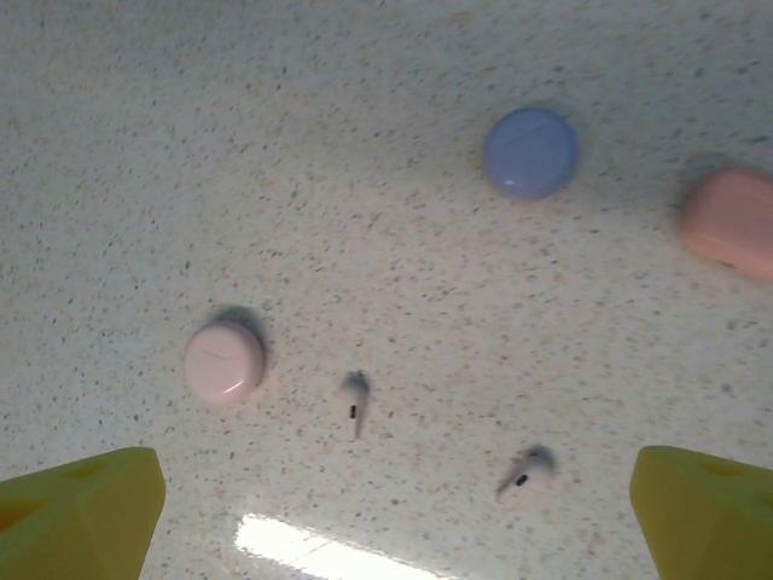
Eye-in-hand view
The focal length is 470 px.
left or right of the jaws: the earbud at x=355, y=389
Left
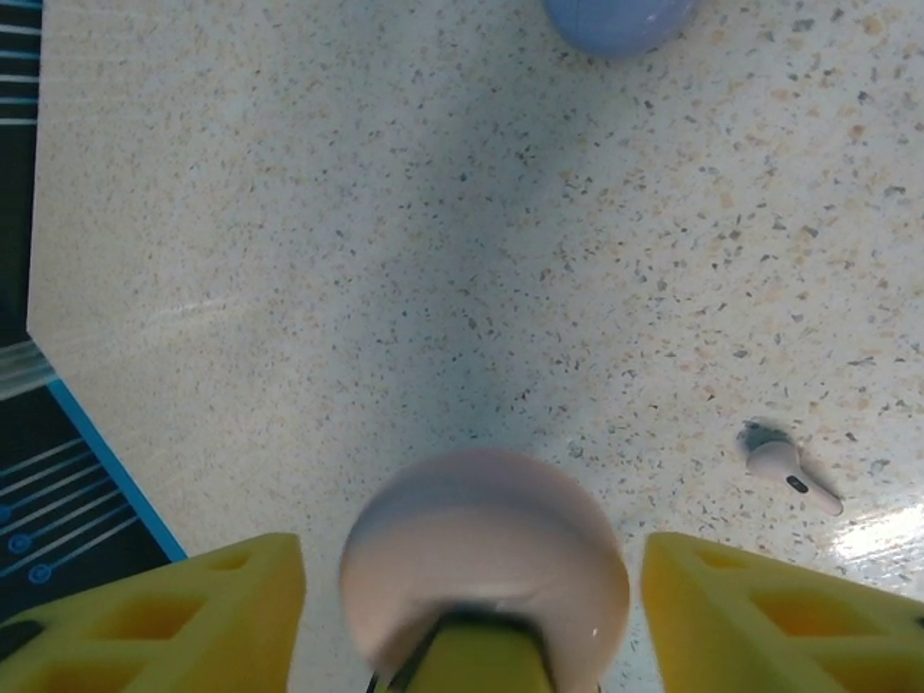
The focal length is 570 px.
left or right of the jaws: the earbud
Right
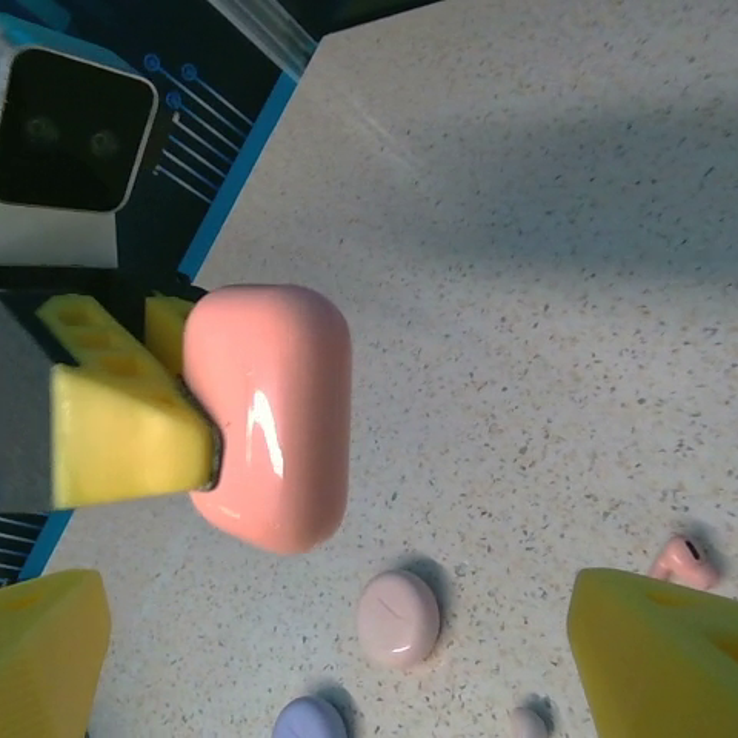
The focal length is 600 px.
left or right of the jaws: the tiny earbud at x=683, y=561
Right
